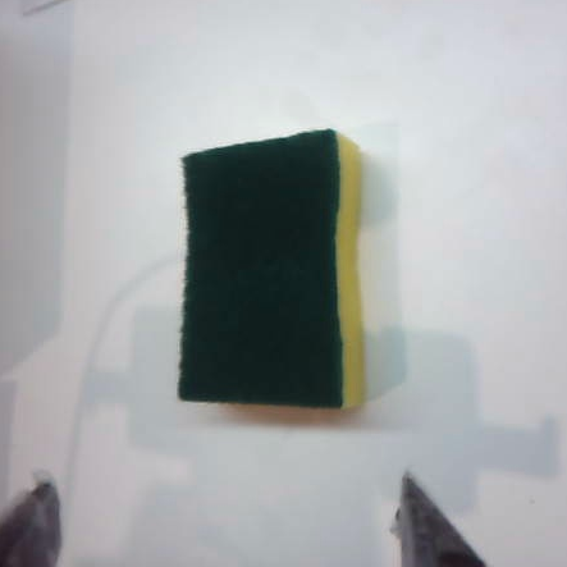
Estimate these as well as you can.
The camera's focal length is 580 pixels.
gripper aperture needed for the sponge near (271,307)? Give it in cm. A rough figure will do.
Approx. 7 centimeters.

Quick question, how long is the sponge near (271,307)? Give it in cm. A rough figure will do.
Approx. 10 centimeters.

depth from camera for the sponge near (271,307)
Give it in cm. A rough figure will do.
Approx. 23 centimeters.

